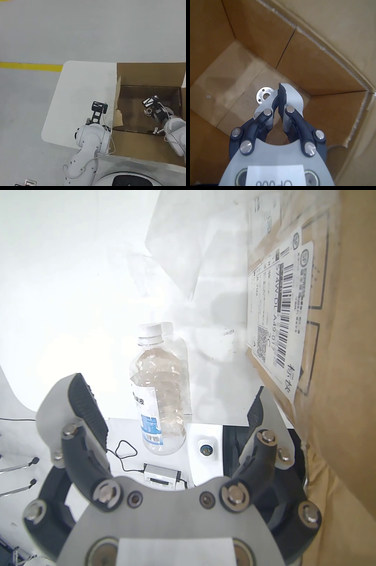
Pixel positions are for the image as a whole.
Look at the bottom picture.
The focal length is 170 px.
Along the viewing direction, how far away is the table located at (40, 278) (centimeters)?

Roughly 21.9 cm from the viewpoint.

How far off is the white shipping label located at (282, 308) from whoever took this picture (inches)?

4.0 in, roughly.

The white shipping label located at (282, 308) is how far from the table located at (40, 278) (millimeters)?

About 313 mm apart.

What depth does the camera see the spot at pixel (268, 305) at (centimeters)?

Roughly 12.4 cm from the viewpoint.

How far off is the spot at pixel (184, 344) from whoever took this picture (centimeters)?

Estimated at 23.7 cm.

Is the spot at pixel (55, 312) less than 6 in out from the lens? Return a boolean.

False

